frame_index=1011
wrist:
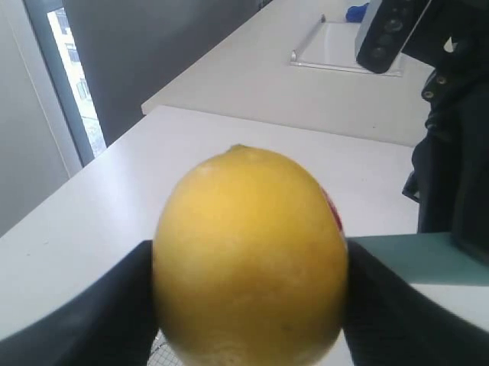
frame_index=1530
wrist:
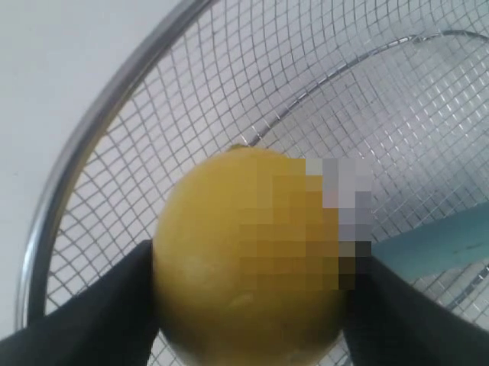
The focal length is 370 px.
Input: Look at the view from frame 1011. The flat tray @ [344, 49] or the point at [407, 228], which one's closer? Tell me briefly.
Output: The point at [407, 228], it seems.
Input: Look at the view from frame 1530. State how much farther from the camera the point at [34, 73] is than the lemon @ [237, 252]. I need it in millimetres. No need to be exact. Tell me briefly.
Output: The gap is 96mm.
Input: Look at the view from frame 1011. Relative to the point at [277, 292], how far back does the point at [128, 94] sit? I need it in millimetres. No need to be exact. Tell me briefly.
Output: Approximately 1083mm.
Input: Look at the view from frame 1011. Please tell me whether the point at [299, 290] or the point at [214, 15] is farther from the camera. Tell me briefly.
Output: The farther one is the point at [214, 15].
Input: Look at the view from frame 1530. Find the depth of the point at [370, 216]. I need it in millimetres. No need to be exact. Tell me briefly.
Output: Close to 182mm.
